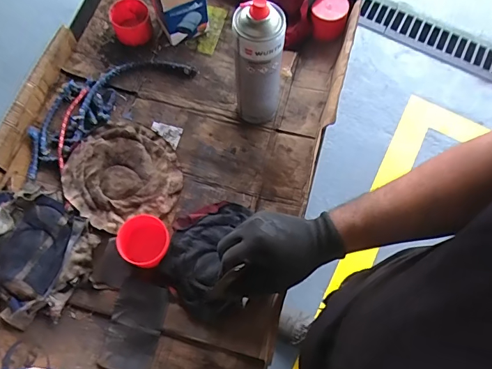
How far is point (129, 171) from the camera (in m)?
0.603
